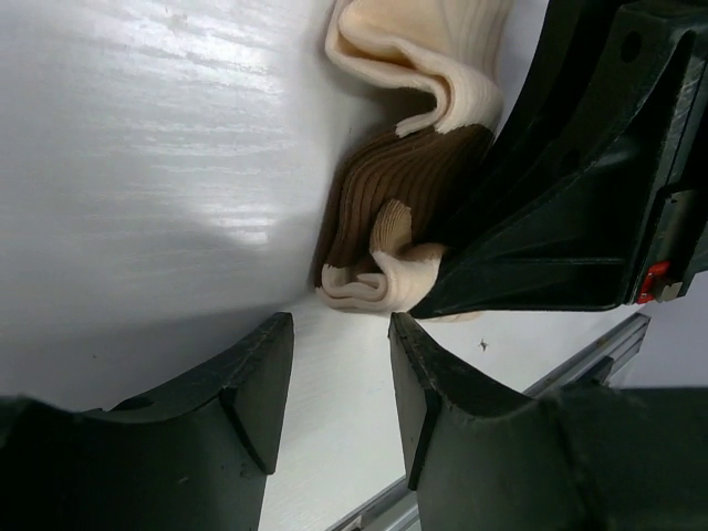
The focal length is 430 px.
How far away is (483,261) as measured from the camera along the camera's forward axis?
0.16 meters

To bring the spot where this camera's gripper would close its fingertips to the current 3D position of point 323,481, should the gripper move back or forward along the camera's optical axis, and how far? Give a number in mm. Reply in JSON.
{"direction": "forward", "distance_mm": 49}

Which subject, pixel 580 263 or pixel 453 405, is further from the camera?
pixel 580 263

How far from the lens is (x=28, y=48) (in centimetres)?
8.2

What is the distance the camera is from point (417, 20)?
13.8 centimetres

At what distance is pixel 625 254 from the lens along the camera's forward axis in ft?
0.48

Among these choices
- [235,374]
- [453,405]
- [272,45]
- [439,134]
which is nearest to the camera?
[453,405]

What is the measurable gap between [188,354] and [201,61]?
80mm

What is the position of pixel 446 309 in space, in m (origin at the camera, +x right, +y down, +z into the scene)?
(0.035, 0.015, 0.170)

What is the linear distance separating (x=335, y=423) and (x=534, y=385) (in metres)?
0.27

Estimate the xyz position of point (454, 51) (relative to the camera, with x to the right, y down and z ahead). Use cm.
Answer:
(3.4, -7.6, 14.9)

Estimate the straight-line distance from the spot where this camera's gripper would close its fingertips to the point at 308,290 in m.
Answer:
0.02

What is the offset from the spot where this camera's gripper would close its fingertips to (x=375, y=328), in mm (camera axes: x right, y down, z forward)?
(14, 8, 41)

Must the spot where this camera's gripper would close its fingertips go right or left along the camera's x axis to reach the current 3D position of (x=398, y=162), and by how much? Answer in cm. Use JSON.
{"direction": "right", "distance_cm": 2.0}

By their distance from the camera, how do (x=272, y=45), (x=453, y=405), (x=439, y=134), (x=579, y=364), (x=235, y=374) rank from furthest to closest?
(x=579, y=364), (x=439, y=134), (x=272, y=45), (x=235, y=374), (x=453, y=405)

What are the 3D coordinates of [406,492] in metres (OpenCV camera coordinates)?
(0.032, 0.142, 0.276)

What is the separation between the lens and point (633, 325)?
2.101 feet

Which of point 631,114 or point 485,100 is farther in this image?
point 485,100

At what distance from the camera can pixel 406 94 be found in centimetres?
15.8

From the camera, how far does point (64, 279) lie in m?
0.10

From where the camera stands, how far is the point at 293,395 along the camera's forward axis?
16.6cm

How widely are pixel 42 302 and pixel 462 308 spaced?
0.443 feet

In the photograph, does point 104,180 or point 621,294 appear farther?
point 621,294

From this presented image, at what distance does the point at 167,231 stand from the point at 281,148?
1.61 inches

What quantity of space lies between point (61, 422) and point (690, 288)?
0.83 m

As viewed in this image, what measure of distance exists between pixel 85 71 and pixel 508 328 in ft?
0.91

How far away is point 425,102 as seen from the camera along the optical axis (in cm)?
16.6
